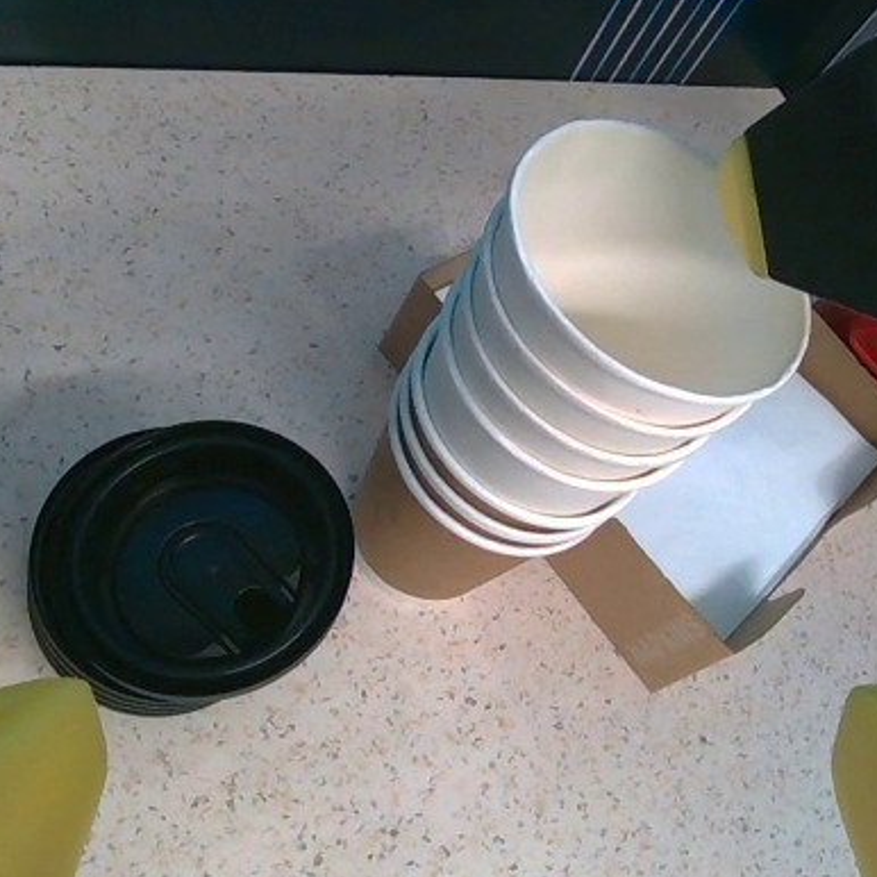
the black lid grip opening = 0.096 meters
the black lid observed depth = 0.288 meters
